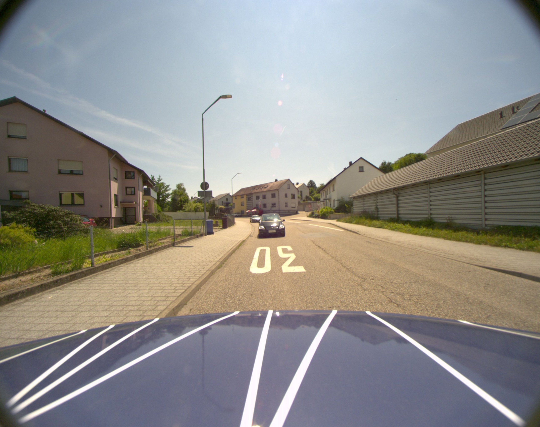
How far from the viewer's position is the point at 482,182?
8.04 metres

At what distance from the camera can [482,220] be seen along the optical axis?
8069 millimetres

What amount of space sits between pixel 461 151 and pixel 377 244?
29.2 feet

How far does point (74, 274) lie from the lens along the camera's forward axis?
14.6 feet

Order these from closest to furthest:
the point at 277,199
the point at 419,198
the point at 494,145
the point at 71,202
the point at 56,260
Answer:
the point at 56,260, the point at 494,145, the point at 419,198, the point at 71,202, the point at 277,199

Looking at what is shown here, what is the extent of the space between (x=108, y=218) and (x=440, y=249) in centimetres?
2505

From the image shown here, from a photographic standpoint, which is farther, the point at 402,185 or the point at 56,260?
the point at 402,185

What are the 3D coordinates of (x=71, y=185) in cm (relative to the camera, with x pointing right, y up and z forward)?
(-1828, 275, 1737)

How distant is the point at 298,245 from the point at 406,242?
493cm

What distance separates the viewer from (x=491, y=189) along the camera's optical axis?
775 cm

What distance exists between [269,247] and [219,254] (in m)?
2.66

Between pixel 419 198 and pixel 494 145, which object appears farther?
pixel 419 198

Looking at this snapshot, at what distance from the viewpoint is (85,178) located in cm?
1775

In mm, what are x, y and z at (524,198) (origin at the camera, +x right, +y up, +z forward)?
(9012, 594, 6730)

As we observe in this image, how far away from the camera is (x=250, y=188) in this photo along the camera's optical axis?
67631 mm

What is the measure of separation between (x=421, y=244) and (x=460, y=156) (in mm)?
6927

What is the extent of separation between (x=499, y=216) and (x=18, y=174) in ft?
104

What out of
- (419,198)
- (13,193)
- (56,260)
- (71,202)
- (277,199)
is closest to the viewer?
(56,260)

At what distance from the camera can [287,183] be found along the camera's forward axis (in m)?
56.0

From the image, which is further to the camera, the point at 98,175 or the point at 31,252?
the point at 98,175

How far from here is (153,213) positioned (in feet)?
106

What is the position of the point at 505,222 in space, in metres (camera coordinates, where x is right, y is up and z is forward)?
(9.03, -0.26, 7.29)

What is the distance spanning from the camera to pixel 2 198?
15.6 metres
